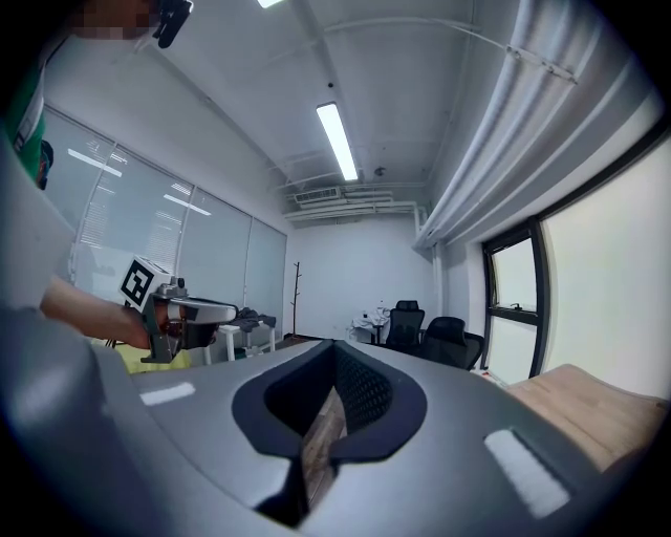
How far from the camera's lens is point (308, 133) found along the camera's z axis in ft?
6.33

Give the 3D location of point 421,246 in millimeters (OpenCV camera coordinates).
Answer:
(1642, -276, 2779)

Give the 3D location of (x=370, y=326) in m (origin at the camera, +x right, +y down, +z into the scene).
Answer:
(0.559, 1.043, 2.384)

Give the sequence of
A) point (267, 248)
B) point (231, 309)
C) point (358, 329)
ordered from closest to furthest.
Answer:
point (231, 309) < point (358, 329) < point (267, 248)

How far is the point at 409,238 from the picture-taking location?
2.96 m

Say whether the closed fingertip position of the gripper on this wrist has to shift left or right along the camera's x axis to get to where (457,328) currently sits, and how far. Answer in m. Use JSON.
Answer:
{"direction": "right", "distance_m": 0.808}

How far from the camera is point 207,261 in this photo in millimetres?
1706

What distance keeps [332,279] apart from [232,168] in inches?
104.99

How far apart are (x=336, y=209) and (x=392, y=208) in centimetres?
109.4

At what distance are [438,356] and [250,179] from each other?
10.921 ft

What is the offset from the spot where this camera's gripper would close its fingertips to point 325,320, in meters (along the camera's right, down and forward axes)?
(-0.198, 1.151, 2.997)

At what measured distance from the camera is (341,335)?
9.770 feet

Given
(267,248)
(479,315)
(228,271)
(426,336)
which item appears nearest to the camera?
(426,336)

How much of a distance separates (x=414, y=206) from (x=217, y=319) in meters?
3.08

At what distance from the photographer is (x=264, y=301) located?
275.0 centimetres

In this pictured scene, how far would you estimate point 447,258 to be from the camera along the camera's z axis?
7.854 feet

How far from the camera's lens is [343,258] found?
127.73 inches

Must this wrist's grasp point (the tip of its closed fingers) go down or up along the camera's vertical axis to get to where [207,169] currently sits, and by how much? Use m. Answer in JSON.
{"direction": "up", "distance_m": 1.271}

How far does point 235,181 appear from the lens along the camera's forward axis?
80.60 inches

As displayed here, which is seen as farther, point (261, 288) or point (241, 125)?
point (261, 288)

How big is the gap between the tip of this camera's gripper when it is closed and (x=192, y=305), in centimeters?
21.3

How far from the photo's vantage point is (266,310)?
9.104ft

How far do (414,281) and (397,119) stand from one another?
2.63 metres

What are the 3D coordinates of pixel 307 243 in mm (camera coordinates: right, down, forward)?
(-633, -402, 3534)

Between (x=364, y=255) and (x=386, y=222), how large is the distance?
2.714ft

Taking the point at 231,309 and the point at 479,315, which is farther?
the point at 479,315

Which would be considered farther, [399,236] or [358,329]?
[399,236]
